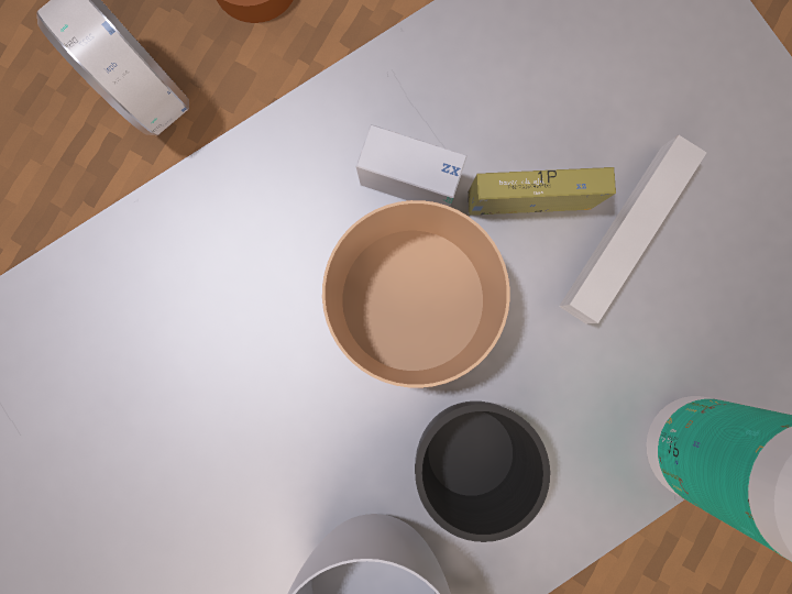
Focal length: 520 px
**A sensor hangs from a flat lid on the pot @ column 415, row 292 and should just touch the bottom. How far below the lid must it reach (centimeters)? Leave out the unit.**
6

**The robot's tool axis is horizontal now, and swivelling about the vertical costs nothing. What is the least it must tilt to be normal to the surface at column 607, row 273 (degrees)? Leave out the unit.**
90

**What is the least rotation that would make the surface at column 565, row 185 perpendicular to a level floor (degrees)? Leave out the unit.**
90

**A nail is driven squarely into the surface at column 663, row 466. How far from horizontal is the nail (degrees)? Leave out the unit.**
1

